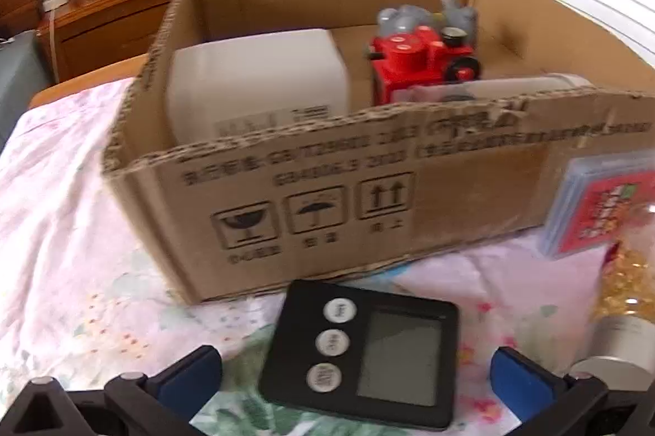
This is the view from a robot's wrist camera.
depth reading for the red toy train near (417, 63):
17.7 cm.
depth reading for the open cardboard box near (362, 179):
13.3 cm.
depth reading for the white container near (256, 79):
17.1 cm.
depth reading for the nightstand near (122, 18):
76.4 cm.
depth reading for the black digital timer near (362, 356):
14.6 cm.
the black digital timer near (362, 356) physical width:
6.9 cm.
